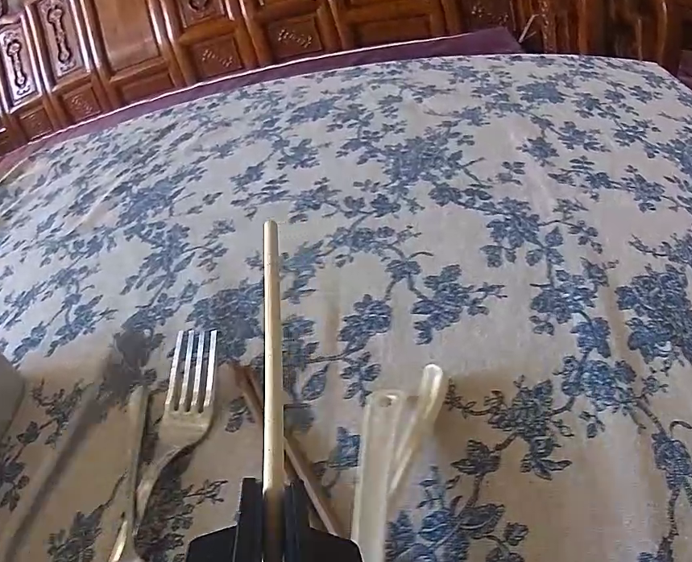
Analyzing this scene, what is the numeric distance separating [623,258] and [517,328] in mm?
87

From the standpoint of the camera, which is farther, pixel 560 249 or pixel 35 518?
pixel 560 249

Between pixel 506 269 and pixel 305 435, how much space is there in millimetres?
135

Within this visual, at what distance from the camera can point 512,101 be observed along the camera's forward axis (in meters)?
0.430

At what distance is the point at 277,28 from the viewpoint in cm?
116.0

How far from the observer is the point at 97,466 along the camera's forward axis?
199mm

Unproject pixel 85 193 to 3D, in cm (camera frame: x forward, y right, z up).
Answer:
(47.4, -27.1, 10.4)

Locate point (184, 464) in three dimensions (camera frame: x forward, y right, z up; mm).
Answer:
(193, -68, -78)

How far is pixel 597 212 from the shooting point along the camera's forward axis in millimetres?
279

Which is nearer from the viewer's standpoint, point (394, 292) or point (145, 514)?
point (145, 514)

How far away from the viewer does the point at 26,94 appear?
1.346 meters

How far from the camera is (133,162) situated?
50.9 centimetres

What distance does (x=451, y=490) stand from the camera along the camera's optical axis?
165 millimetres

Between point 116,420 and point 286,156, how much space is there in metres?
0.268

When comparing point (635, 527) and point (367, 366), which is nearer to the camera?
point (635, 527)

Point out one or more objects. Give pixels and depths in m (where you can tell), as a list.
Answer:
- blue-flowered cloth [598,234]: 0.262 m
- pale chopstick [271,355]

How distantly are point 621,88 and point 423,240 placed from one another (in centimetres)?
35.2

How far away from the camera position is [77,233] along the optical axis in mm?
397
